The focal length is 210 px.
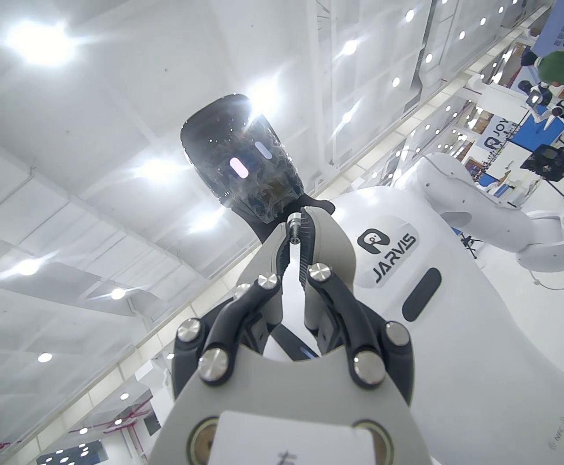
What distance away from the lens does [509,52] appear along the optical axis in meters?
4.385

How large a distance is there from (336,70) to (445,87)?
322.6 centimetres

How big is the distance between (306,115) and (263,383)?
4.131m

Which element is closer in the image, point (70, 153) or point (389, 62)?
point (70, 153)

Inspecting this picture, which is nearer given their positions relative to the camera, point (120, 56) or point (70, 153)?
point (120, 56)

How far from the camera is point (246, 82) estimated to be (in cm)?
283.3

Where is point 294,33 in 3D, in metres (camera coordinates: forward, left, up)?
(2.725, -0.063, 2.550)

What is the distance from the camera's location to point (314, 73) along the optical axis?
3.182 meters

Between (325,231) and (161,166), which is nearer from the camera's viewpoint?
(325,231)

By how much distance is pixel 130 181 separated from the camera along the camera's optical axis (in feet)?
9.113

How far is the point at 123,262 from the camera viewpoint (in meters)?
3.361

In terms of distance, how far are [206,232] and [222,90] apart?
7.972 ft

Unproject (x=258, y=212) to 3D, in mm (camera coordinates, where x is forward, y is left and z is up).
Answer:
(353, 49, 17)

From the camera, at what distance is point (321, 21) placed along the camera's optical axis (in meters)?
2.821

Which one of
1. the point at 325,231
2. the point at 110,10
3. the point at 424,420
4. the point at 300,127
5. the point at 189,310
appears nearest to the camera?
the point at 325,231

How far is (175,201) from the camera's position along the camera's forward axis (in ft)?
10.875

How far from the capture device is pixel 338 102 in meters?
3.915

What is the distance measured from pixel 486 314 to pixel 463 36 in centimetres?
663.0

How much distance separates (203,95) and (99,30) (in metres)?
1.169

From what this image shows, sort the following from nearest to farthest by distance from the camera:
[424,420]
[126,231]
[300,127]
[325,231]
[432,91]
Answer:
[325,231], [424,420], [126,231], [300,127], [432,91]

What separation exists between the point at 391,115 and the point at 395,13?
6.532 feet

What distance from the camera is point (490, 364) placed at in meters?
0.220

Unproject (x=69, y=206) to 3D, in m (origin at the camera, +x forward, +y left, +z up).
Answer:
(2.463, 2.806, 0.210)
